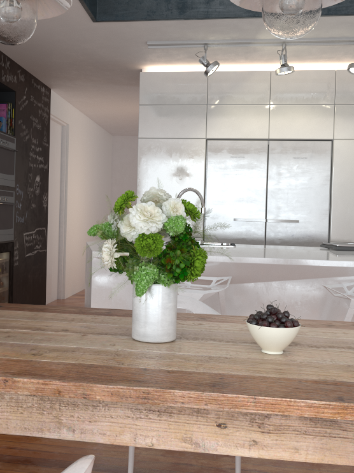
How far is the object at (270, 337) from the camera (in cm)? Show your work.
Edge pixels: (247, 324), (301, 326)
Real size ~ 14.9 cm
Size in the image = sqrt((301 - 247)**2 + (326 - 324)**2) = 54 px
Focal length ~ 560 px
Depth = focal length * real size / size in the image = 560 * 14.9 / 54 = 154.5 cm
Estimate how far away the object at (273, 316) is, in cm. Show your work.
Edge pixels: (246, 321), (300, 324)
Real size ~ 14.9 cm
Size in the image = sqrt((300 - 246)**2 + (324 - 321)**2) = 54 px
Depth = focal length * real size / size in the image = 560 * 14.9 / 54 = 154.5 cm
